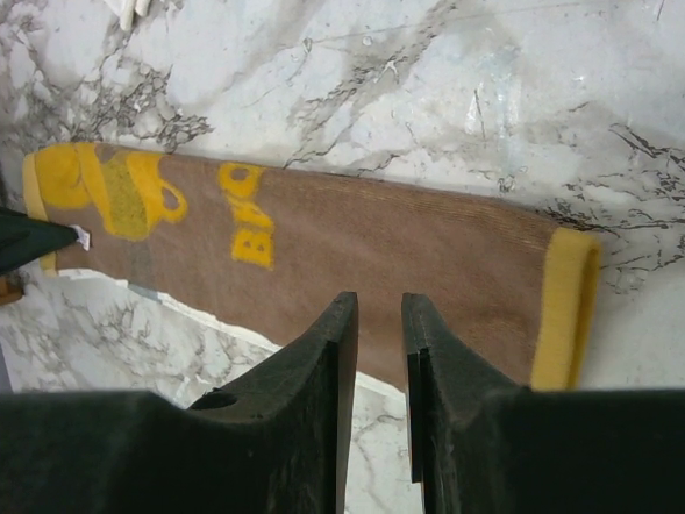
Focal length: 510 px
the towel seen at (245,237) depth: 333mm
L/R of the towel seen at (245,237) w.r.t. gripper: left
